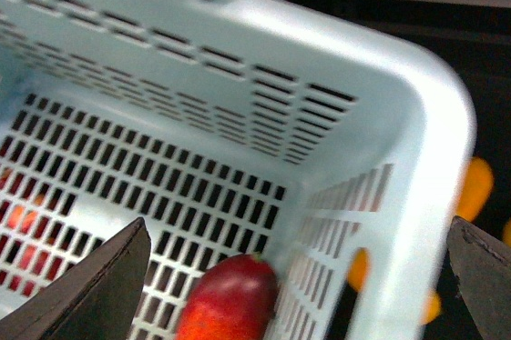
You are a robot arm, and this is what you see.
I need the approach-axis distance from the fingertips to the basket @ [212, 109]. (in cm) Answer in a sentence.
The forward offset of the basket @ [212, 109] from the gripper's fingertips along the tool axis is 17.1 centimeters.
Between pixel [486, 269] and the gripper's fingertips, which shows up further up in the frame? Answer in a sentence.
The gripper's fingertips are further up in the frame.
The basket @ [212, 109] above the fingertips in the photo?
Yes.
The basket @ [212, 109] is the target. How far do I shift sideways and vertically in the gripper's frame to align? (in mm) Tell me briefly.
Shift 45 millimeters to the left and 42 millimeters down.
